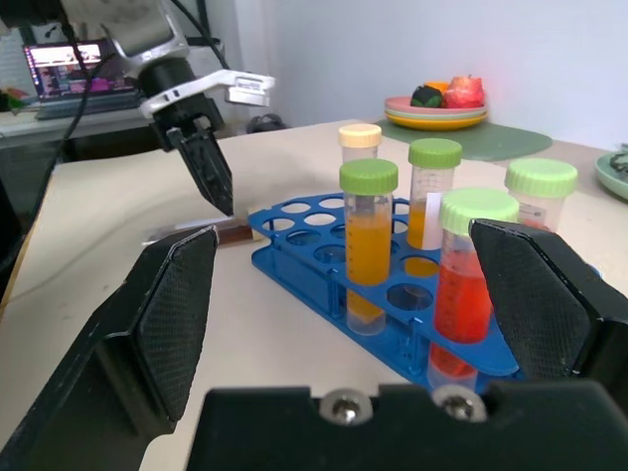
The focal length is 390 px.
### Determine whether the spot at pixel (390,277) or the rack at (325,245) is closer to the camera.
the spot at pixel (390,277)

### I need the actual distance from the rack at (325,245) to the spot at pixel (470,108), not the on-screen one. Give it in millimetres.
552 mm

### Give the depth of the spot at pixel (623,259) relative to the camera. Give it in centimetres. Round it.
34 cm

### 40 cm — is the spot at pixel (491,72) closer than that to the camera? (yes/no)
no

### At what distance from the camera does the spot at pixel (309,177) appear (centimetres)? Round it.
55 cm

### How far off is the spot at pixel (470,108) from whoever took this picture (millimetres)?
710 mm

